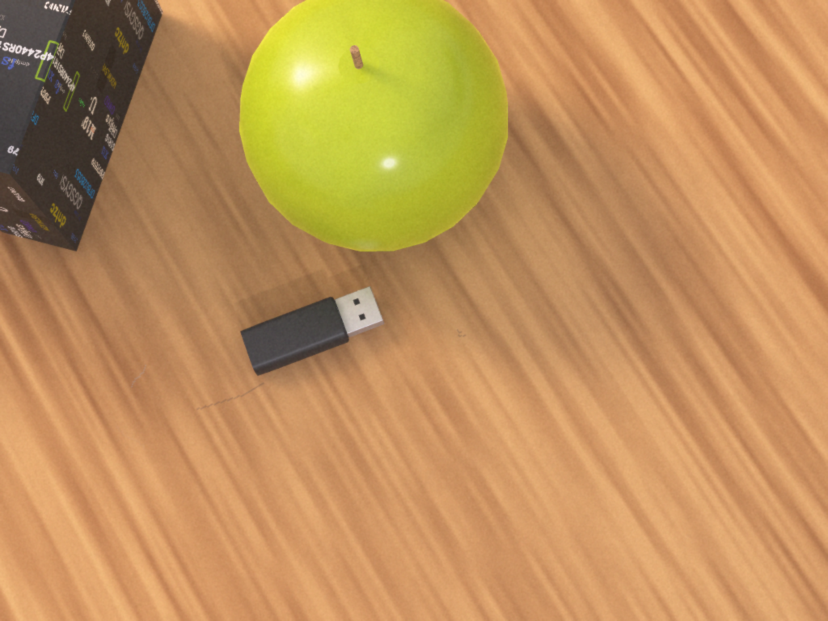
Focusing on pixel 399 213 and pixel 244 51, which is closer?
pixel 399 213

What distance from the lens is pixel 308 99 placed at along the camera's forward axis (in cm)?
49.0

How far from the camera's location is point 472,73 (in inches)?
19.64

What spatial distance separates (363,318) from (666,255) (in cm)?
9.6

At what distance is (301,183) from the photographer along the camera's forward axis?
0.498m

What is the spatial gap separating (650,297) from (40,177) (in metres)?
0.188

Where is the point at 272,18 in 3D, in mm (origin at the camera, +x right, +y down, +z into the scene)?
(-47, -97, 579)

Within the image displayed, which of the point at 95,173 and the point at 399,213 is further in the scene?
the point at 95,173

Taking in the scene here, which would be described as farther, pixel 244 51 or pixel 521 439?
pixel 244 51

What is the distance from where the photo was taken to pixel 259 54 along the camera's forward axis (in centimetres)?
51.0

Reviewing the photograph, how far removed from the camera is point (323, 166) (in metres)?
0.492

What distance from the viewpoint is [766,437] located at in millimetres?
523

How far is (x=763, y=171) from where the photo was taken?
1.796 ft

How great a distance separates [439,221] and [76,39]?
121 millimetres

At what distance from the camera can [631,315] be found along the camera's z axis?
0.538 meters

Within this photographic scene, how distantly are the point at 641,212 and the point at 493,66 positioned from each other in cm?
7.3

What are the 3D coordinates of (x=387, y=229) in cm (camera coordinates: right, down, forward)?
(-0.8, -2.3, 50.5)
